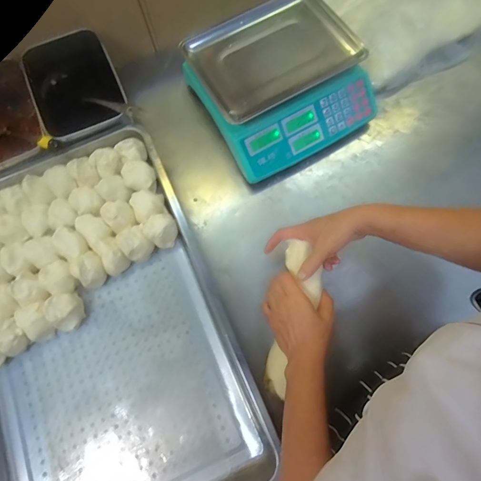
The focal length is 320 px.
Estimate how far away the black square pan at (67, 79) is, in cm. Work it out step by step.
Edges: (55, 37), (91, 134)
Actual size ~ 19.6 cm
Size in pixels = sqrt((91 - 55)**2 + (134 - 37)**2) = 103 px
Depth = focal length * actual size / size in pixels = 320 * 19.6 / 103 = 60.9 cm
